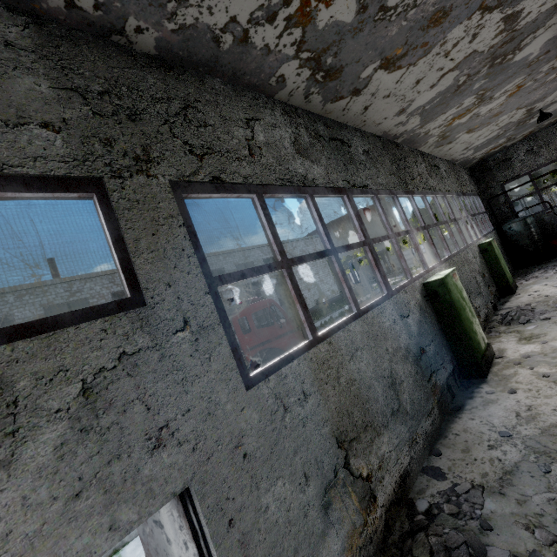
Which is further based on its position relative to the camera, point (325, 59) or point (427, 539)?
point (325, 59)

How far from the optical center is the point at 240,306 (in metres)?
11.6

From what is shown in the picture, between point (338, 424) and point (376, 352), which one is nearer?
point (338, 424)

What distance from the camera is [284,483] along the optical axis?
114 inches

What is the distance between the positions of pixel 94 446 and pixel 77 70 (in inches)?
140

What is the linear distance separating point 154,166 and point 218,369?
2316 millimetres

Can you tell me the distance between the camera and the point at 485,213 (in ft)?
56.0

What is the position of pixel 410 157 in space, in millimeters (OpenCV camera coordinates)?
(4679, -4308, 9883)

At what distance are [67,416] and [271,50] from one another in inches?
202

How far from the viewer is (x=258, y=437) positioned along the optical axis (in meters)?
2.88

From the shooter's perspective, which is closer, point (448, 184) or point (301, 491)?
point (301, 491)

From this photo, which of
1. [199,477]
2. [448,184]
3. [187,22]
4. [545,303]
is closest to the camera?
[199,477]

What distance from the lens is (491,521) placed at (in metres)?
3.33

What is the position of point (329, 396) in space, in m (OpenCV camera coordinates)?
(0.68, 1.57, 3.71)

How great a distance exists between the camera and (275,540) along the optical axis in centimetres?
267

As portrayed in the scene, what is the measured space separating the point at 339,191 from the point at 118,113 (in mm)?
4089

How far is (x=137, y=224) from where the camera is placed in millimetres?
2766

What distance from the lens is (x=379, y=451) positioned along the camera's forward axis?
4.01m

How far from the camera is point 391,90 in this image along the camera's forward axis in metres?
6.38

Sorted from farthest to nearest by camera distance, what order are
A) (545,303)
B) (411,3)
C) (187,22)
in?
(545,303)
(411,3)
(187,22)

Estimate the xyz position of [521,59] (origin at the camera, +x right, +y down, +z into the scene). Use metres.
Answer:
(6.34, -5.70, 7.26)

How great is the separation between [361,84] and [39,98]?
559cm

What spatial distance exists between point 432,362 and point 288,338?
5.48 metres
